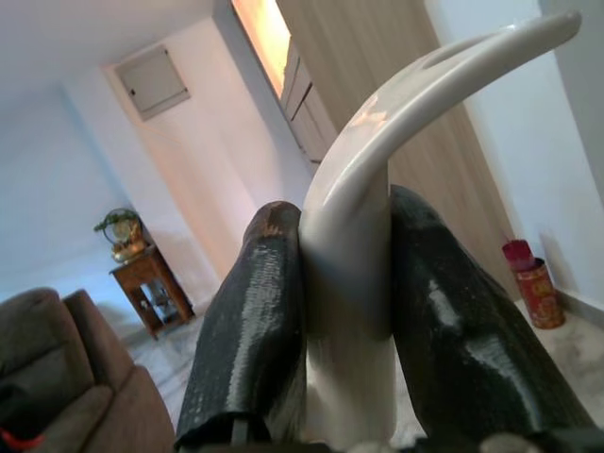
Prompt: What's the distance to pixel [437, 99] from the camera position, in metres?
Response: Roughly 0.061 metres

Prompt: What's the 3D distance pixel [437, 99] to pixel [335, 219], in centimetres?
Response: Roughly 2.6 centimetres

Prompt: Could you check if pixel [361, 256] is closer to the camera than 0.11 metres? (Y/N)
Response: Y

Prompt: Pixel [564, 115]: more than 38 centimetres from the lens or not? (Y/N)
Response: Y

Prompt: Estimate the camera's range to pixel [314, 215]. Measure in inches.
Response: Roughly 2.9 inches

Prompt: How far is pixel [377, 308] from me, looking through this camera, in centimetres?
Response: Roughly 7.9 centimetres

